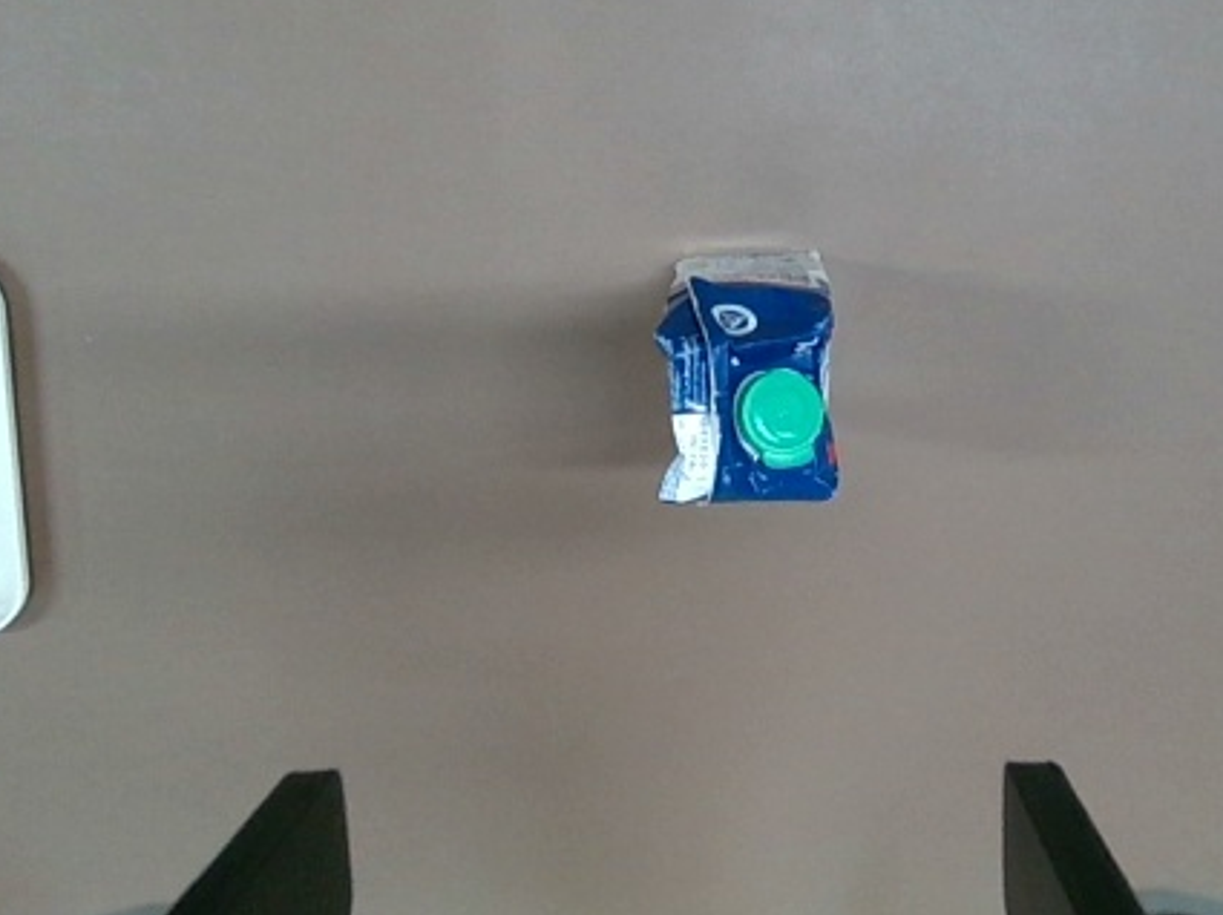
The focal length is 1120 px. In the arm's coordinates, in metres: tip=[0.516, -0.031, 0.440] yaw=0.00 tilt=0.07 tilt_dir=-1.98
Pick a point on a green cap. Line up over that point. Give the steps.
Green cap: pixel (778, 404)
Spot straight below the gripper: (731, 423)
Offset right in the image ≈ 0.017 m
Offset up in the image ≈ 0.007 m
Image right, in the arm's axes = (cos(yaw), sin(yaw)) = (cos(0.00), sin(0.00)) = (1.000, 0.000)
Image up, in the arm's axes = (-sin(yaw), cos(yaw)) = (0.000, 1.000)
Move = offset right × image right + offset up × image up = 0.017 × (1.000, 0.000) + 0.007 × (0.000, 1.000) = (0.017, 0.007) m
Target = tip + move = (0.516, -0.031) + (0.017, 0.007) = (0.533, -0.024) m
Length of the move = √(0.017² + 0.007²) = 0.018 m
Already lined up (within 0.02 m)? 0.018 < 0.02, so yes
